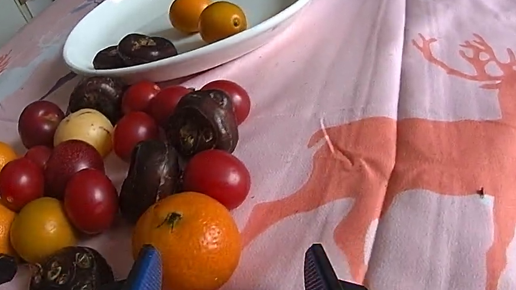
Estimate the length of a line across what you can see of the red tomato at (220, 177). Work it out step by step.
Physical span ≈ 3.1 cm
Endpoints: (188, 163), (249, 190)
Span in the image = √((249 − 188)² + (190 − 163)²) = 67 px
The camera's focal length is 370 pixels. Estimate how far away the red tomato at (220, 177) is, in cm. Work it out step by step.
Depth = focal length × physical span / span in the image = 370 × 3.1 / 67 = 17.1 cm
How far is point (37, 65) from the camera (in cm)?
40.8
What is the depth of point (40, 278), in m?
0.144
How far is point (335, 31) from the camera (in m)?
0.272
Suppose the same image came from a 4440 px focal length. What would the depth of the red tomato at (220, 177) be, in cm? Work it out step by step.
Depth = focal length × physical span / span in the image = 4440 × 3.1 / 67 = 205.4 cm
